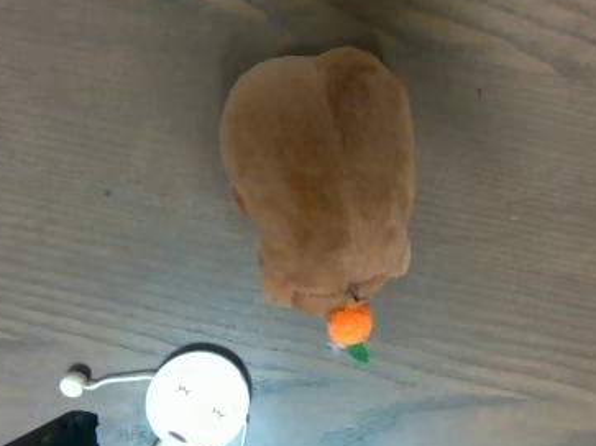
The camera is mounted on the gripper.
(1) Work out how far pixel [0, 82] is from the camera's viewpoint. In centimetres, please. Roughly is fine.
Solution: Roughly 28 cm
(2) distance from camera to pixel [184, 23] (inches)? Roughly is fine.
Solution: Roughly 11 in
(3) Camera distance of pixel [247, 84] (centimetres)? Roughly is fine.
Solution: Roughly 22 cm
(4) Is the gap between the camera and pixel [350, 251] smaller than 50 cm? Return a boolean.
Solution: True
